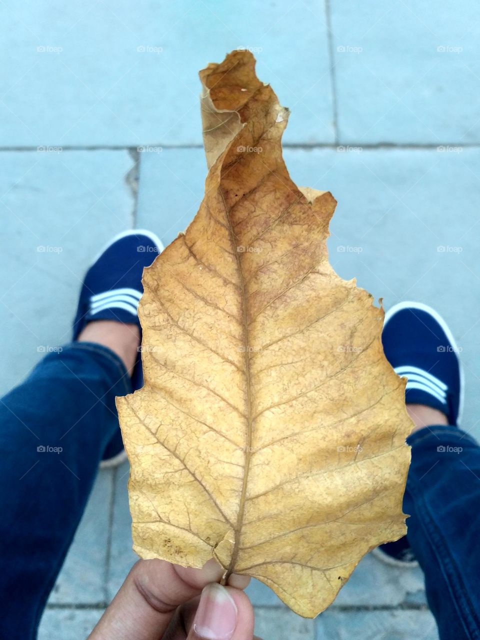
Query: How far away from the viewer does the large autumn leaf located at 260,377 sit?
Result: about 24 cm
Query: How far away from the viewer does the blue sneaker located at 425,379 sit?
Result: about 62 cm
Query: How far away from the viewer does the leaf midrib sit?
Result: about 24 cm
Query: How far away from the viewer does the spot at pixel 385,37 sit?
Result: about 65 cm
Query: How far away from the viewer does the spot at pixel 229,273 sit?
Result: about 24 cm
